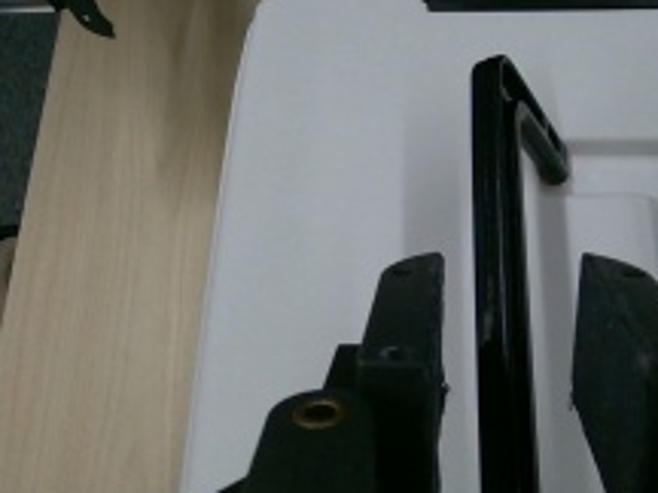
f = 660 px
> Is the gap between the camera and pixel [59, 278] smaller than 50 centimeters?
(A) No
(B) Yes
B
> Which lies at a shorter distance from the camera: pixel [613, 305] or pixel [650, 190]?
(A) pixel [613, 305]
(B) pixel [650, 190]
A
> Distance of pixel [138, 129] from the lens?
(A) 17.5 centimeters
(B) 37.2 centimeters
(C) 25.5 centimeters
B
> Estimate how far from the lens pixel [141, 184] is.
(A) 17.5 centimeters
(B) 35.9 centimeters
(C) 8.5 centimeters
B
